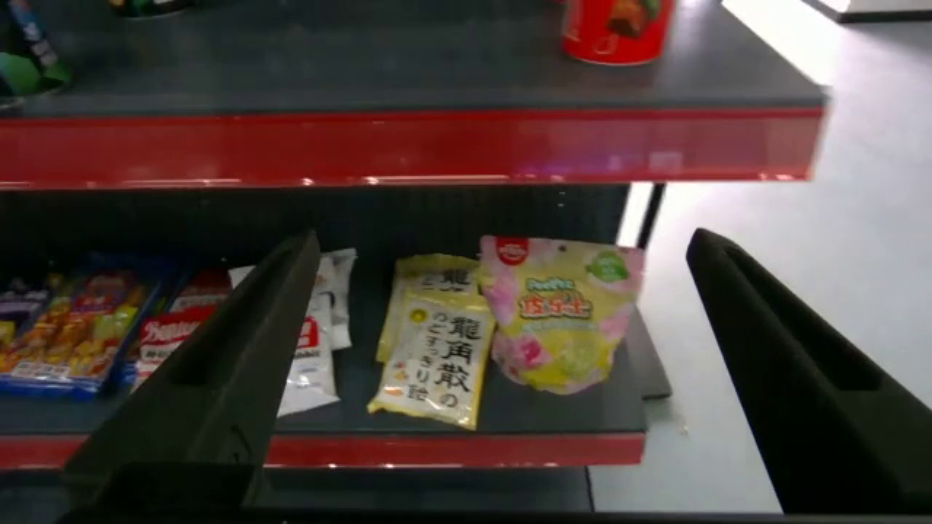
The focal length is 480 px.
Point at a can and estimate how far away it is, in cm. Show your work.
Position in the image: (616, 29)
Endpoints: (562, 32), (666, 32)
Size in pixels = 666 - 562 = 104 px
True size ≈ 6.2 cm
Distance = focal length · true size / size in pixels = 480 · 6.2 / 104 = 28.6 cm
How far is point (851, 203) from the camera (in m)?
1.62
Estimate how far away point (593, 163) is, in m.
0.27
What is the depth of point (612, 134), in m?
0.27
